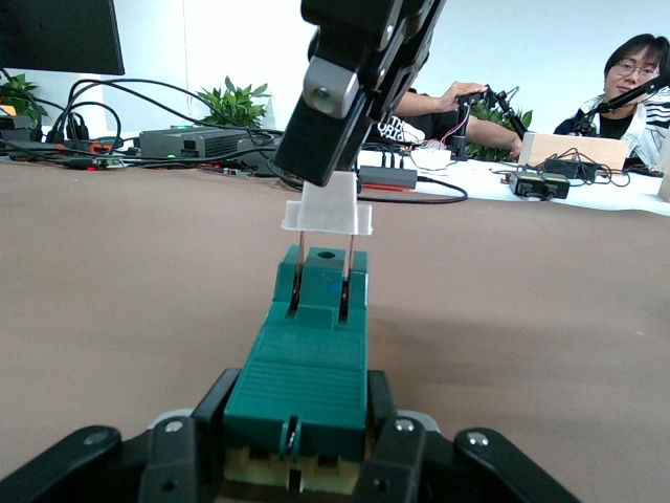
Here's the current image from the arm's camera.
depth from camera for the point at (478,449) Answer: Roughly 10.4 cm from the viewpoint.
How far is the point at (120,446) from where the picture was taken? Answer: Roughly 10.8 cm from the viewpoint.
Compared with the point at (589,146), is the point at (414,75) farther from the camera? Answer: No
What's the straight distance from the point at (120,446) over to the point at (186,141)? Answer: Estimated: 66.6 cm.
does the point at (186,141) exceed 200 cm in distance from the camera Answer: No
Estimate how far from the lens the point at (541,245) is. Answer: Looks like 40.7 cm.
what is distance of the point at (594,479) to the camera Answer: Around 14.3 cm.
